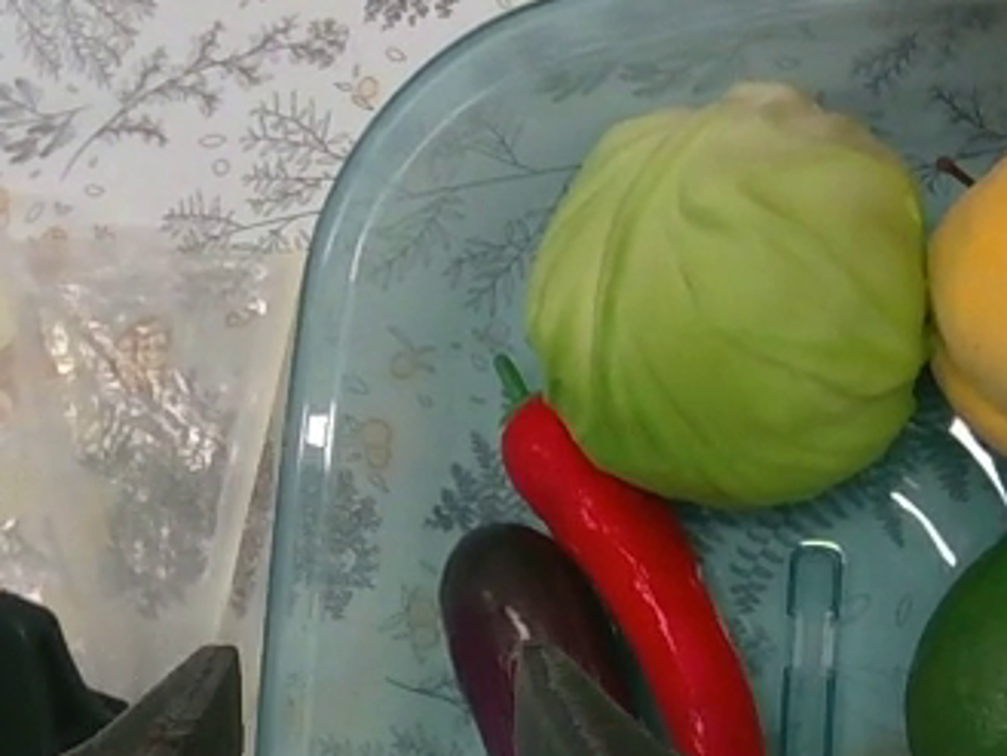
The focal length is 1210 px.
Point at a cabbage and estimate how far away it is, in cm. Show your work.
Position in the image: (729, 295)
Opposite edges: (726, 96), (726, 506)
Size in pixels = 506 - 96 = 410 px
Real size ≈ 9.3 cm
Distance from the camera = focal length * real size / size in pixels = 1210 * 9.3 / 410 = 27.4 cm
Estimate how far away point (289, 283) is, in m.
0.415
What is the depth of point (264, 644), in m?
0.409
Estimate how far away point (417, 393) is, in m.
0.388
